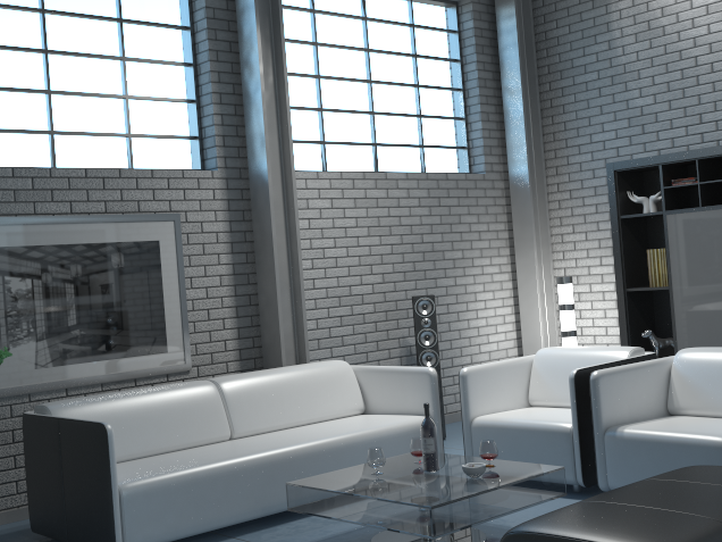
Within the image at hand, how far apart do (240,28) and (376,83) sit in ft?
5.38

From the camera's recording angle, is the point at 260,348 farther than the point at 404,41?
No

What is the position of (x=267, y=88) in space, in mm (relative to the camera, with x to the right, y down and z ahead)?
(-629, -1226, 6719)

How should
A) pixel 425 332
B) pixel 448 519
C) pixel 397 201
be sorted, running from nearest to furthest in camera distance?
1. pixel 448 519
2. pixel 425 332
3. pixel 397 201

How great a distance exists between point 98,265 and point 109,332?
412 mm

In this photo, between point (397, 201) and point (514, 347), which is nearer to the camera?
point (397, 201)

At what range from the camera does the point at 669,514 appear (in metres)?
3.51

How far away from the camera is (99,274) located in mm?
5975

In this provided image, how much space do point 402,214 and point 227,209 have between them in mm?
1690

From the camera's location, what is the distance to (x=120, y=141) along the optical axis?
251 inches

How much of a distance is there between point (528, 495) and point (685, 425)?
107 centimetres

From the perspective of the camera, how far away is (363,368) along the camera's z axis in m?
6.37

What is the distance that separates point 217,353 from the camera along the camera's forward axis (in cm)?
657

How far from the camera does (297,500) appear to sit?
470 centimetres

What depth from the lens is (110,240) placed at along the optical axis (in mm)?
6041

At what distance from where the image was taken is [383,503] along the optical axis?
15.3ft

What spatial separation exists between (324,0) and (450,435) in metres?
3.42

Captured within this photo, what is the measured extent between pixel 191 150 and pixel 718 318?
3.79 m

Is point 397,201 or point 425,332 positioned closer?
point 425,332

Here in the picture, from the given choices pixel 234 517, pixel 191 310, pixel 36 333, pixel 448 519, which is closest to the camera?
pixel 448 519

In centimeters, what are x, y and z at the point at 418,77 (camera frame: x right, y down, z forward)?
(47, -159, 837)

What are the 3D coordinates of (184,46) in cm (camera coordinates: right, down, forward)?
(-120, -153, 677)

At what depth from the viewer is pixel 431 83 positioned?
335 inches
